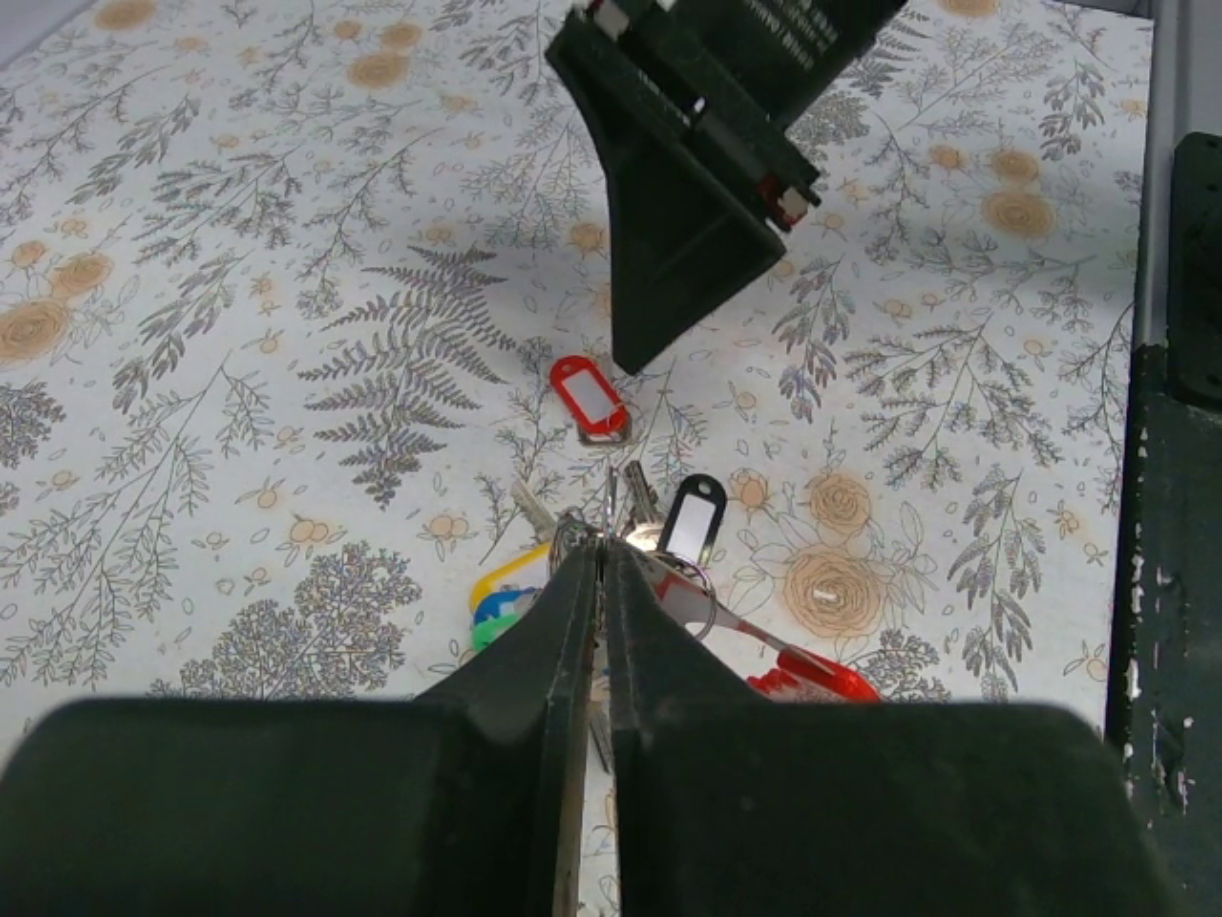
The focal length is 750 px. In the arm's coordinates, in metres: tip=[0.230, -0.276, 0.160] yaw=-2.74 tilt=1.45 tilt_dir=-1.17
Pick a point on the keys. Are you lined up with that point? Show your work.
Keys: pixel (688, 520)
Going straight down, the gripper lands at: (605, 735)
Offset right in the image ≈ 0.035 m
Offset up in the image ≈ 0.086 m
Image right, in the arm's axes = (cos(yaw), sin(yaw)) = (cos(-2.74), sin(-2.74)) = (-0.920, -0.391)
Image up, in the arm's axes = (-sin(yaw), cos(yaw)) = (0.391, -0.920)
Move = offset right · image right + offset up · image up = 0.035 · (-0.920, -0.391) + 0.086 · (0.391, -0.920) = (0.001, -0.093) m
Target = tip + move = (0.230, -0.276) + (0.001, -0.093) = (0.231, -0.369) m
Length of the move = √(0.001² + (-0.093)²) = 0.093 m
Lined up (within 0.02 m)? 0.093 ≥ 0.02, so no
